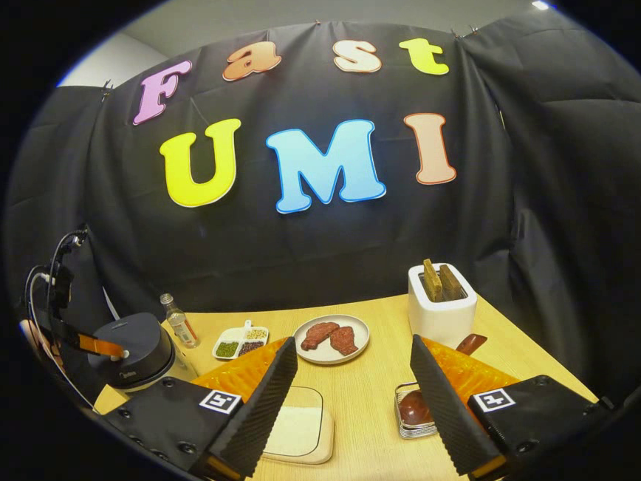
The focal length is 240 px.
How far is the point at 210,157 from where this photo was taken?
0.703 metres

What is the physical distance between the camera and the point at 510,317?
0.754 meters

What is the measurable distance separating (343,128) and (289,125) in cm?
18.3

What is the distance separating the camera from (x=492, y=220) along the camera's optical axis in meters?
0.792

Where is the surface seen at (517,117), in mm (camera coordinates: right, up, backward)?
(769, 587, -581)

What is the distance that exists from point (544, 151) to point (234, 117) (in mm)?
1131

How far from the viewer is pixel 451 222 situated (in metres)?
0.824

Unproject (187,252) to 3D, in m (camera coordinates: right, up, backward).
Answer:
(-0.497, -0.047, -0.780)

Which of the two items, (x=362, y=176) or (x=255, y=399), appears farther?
(x=362, y=176)

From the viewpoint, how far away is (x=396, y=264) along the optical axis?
0.824 metres

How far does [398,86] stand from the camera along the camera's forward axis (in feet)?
2.291

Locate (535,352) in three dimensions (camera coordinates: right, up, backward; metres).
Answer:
(0.456, -0.283, -0.299)

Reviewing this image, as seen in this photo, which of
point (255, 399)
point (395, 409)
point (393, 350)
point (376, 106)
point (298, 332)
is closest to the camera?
point (255, 399)

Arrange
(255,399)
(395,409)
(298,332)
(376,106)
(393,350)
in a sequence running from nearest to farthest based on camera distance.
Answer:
(255,399) < (395,409) < (393,350) < (298,332) < (376,106)

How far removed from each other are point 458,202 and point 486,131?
15.66 inches

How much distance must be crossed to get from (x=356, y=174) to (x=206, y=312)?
2.680ft

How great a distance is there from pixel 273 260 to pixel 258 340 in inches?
12.36

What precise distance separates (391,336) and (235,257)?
574 millimetres

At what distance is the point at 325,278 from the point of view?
2.685 ft

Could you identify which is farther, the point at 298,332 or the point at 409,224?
the point at 409,224

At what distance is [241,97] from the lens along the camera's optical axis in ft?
2.182

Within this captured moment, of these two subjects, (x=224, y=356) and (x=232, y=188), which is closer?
(x=224, y=356)

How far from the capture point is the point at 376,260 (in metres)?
0.814
